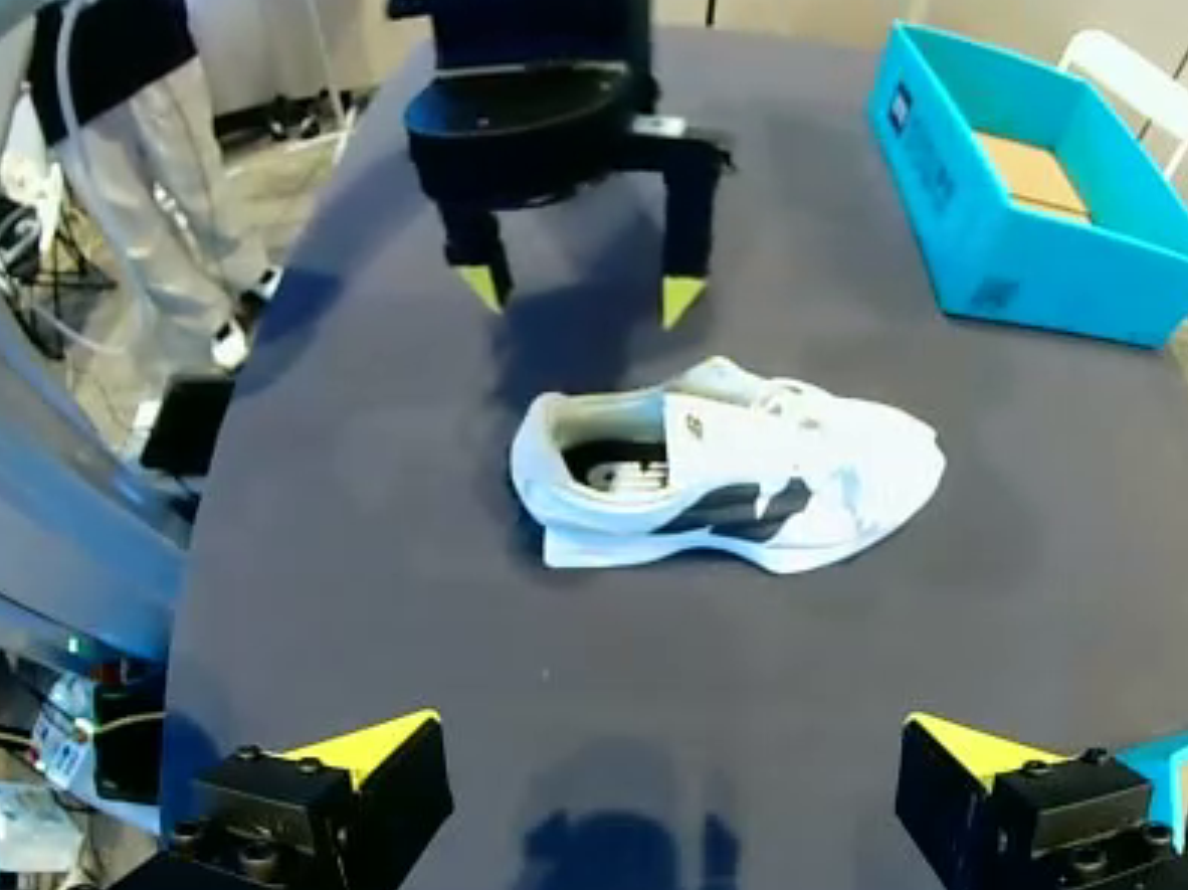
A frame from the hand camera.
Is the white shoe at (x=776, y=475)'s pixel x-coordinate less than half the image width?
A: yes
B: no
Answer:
B
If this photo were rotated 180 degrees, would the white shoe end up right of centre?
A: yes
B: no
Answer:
B
